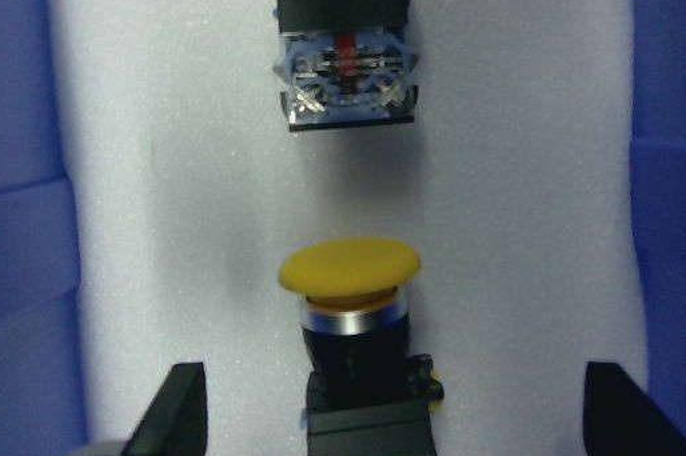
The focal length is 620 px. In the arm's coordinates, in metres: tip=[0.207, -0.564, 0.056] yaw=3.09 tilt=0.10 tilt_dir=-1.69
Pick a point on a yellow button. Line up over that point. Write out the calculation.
Yellow button: at (347, 267)
Where the gripper would land: (400, 370)
Offset right in the image ≈ -0.013 m
Offset up in the image ≈ 0.026 m
Image right, in the arm's axes = (cos(yaw), sin(yaw)) = (cos(3.09), sin(3.09)) = (-0.999, 0.052)
Image up, in the arm's axes = (-sin(yaw), cos(yaw)) = (-0.052, -0.999)
Move = offset right · image right + offset up · image up = -0.013 · (-0.999, 0.052) + 0.026 · (-0.052, -0.999) = (0.012, -0.027) m
New position = tip + move = (0.207, -0.564) + (0.012, -0.027) = (0.219, -0.591) m
Distance to move = √(0.012² + (-0.027)²) = 0.030 m
Lined up to begin with (within 0.02 m)? 0.030 ≥ 0.02, so no
